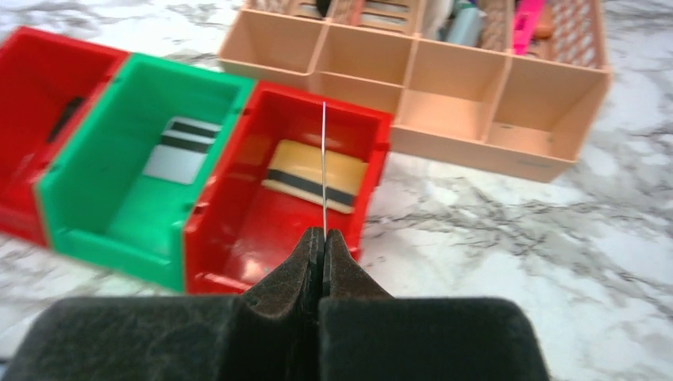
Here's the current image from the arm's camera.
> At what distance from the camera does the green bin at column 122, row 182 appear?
32.3 centimetres
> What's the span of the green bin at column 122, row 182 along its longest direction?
18.0 centimetres
